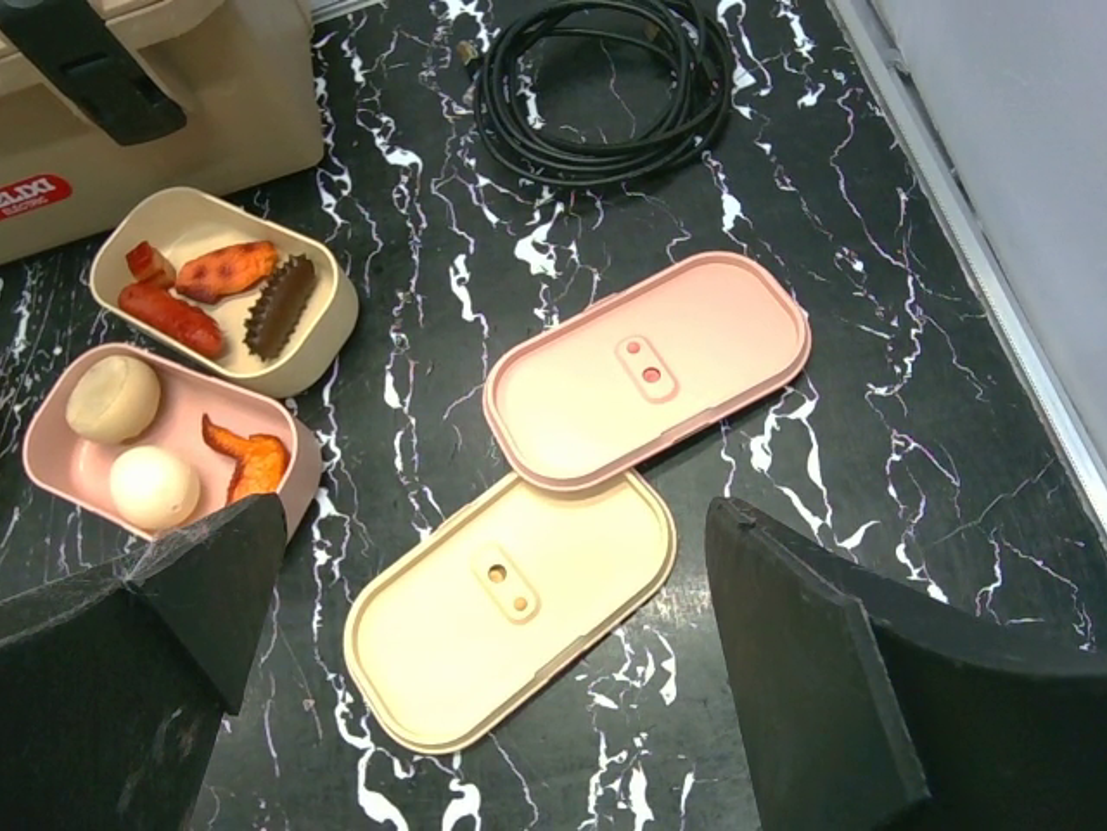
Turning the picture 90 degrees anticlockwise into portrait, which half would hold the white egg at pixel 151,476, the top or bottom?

bottom

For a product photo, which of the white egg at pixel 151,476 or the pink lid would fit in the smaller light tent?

the white egg

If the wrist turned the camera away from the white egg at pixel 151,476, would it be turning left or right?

right

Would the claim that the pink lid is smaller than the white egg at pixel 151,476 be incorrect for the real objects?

yes

